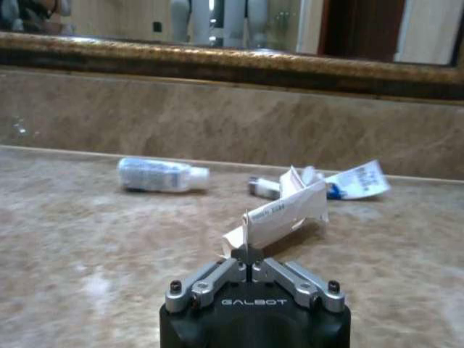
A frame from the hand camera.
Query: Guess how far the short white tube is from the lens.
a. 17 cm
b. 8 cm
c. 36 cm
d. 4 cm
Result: c. 36 cm
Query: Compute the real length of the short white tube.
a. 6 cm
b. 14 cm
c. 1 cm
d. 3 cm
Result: b. 14 cm
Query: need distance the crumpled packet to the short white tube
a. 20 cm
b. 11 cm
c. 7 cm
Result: a. 20 cm
